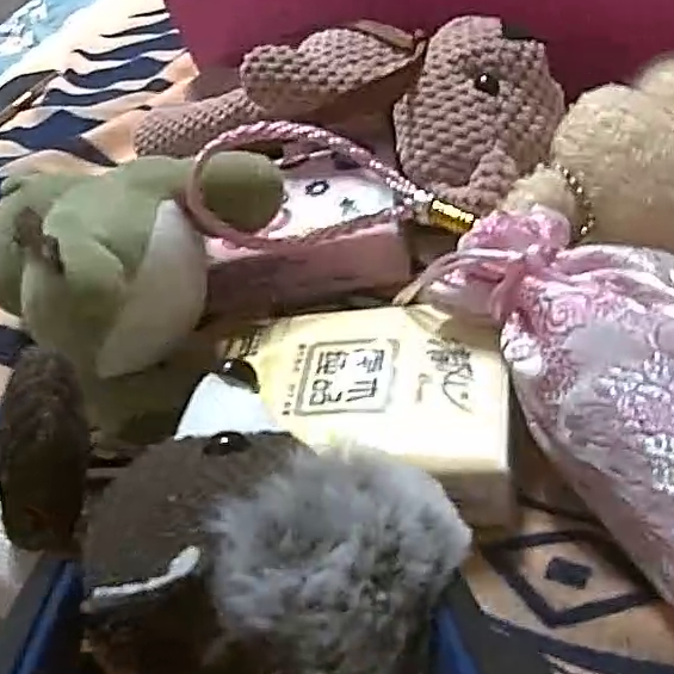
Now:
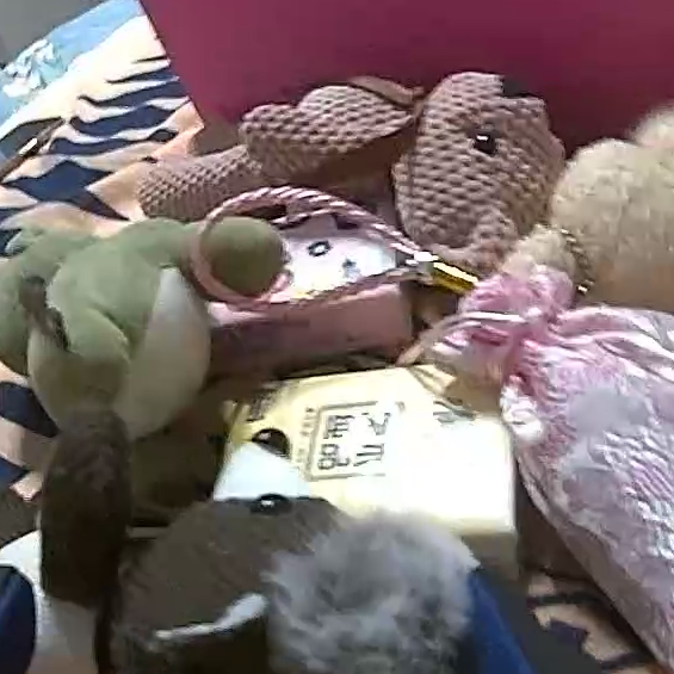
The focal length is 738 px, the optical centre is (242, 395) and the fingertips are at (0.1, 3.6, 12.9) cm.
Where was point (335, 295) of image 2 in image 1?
[331, 233]
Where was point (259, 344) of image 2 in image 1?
[256, 280]
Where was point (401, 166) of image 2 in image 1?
[401, 106]
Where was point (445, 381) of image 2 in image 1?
[441, 319]
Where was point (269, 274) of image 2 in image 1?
[266, 211]
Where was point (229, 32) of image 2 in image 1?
out of view
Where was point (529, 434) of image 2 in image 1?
[530, 370]
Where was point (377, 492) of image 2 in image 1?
[367, 428]
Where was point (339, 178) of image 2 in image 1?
[338, 118]
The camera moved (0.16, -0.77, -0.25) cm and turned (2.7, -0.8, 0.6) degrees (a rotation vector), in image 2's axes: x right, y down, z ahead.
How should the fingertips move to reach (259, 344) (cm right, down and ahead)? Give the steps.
Same point in image 1: (256, 280)
Lens distortion: small
With the camera's turn undone = (256, 280) rotated by (-2.7, 0.8, -0.6) degrees = (265, 315)
Shift in y = 315 − 344 = -29 px
Pixels from centre = 315 − 395 = -80 px
Depth = (focal length × move down − pixels from centre × move ahead) / shift = (738 × (-0.77) − (-80) × (-0.25)) / (-29) = (-568.26 − 20) / (-29) = -588.26 / (-29) = 20.3 cm
Right of the camera = (x − centre x) × depth / focal length = (259 − 242) × 20.3 / 738 = 0.5 cm
Down from the camera = (y − centre y) × depth / focal length = (344 − 395) × 20.3 / 738 = -1.4 cm
Offset = (right, down, depth) − fingertips = (0.5, -1.4, 20.3) − (0.1, 3.6, 12.9) = (0.4, -5.0, 7.4) cm
Would the fingertips close on that exact spot? no
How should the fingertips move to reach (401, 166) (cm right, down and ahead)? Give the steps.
Same point in image 1: (401, 106)
Lens distortion: too large to triangulate
Depth by eye ≈ 19.7 cm
Right of the camera ≈ 4.5 cm
Down from the camera ≈ -6.4 cm
Offset = (right, down, depth) − fingertips = (4.5, -6.4, 19.7) − (0.1, 3.6, 12.9) = (4.4, -10.0, 6.8) cm
Would the fingertips close on that exact spot? no
